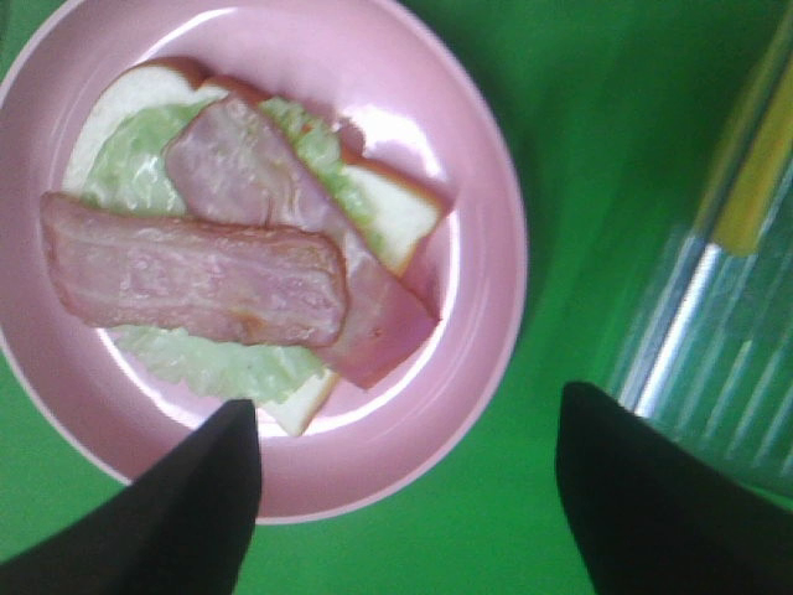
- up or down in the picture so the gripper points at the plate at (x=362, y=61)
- up
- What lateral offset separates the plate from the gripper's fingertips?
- 1.0 centimetres left
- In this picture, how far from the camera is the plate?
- 22.6 centimetres
